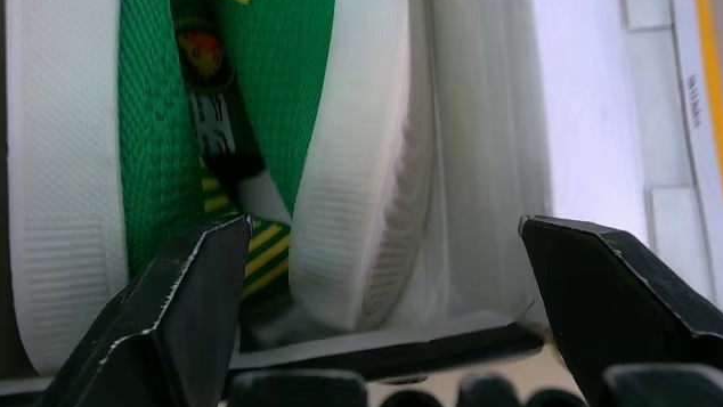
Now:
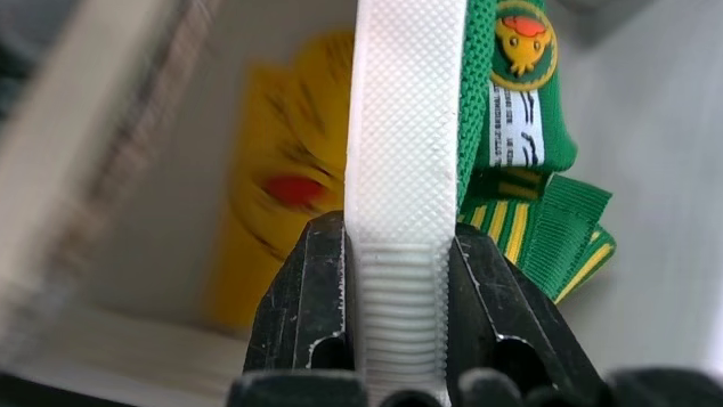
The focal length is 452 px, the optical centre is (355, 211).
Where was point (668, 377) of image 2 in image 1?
on the gripper
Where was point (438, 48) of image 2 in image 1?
out of view
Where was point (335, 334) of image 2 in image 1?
on the gripper
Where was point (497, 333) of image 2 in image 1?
on the gripper
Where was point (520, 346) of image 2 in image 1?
on the gripper
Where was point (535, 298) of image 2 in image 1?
on the gripper
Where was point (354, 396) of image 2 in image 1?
on the gripper
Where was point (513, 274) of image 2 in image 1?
on the gripper
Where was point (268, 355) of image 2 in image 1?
on the gripper
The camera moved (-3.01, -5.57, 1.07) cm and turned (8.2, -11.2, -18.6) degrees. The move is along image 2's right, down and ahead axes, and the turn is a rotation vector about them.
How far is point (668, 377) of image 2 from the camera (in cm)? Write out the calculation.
Same point in image 1: it moves with the camera, so can't triangulate
Depth ≈ 5.7 cm
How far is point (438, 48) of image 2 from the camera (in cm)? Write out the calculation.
Same point in image 1: out of view, so can't triangulate
Depth ≈ 8.3 cm
